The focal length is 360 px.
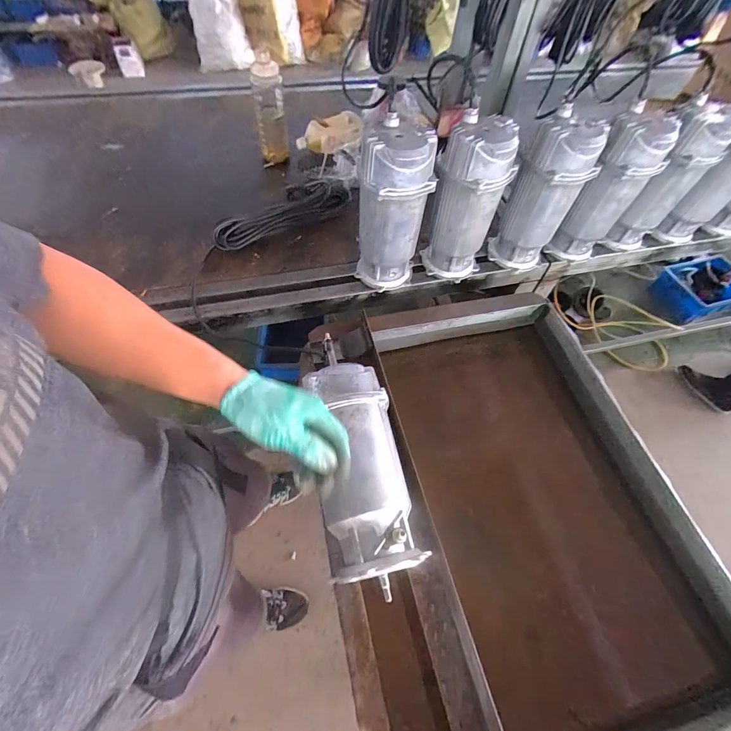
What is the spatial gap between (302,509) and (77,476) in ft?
3.727

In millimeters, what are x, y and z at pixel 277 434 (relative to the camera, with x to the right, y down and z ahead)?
(-89, 70, 360)

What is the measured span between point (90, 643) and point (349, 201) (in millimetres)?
931

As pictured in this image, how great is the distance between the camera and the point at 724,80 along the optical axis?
3.426ft

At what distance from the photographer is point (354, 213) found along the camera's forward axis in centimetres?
92.4

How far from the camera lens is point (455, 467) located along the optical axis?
792 millimetres

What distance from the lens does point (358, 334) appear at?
2.348 feet

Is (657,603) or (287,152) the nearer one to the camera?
(657,603)

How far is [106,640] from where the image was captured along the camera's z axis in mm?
258

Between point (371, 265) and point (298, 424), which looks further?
point (371, 265)

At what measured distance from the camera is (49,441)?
0.731ft

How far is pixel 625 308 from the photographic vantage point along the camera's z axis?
1.755m

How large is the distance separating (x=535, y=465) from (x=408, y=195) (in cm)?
60.3

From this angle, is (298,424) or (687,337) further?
(687,337)

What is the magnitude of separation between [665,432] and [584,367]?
4.069 ft

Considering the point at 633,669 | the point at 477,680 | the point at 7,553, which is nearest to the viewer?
the point at 7,553

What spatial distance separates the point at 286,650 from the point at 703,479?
5.952 feet

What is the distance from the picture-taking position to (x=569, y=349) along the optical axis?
0.798m

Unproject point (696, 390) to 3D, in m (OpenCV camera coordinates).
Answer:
(1.500, 0.113, 1.612)

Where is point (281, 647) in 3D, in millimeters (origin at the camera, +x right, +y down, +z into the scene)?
(-280, 941, 1186)

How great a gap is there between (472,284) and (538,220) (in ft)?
0.672

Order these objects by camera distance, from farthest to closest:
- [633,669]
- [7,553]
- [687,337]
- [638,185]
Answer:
1. [687,337]
2. [638,185]
3. [633,669]
4. [7,553]

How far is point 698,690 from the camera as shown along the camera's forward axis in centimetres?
53.8
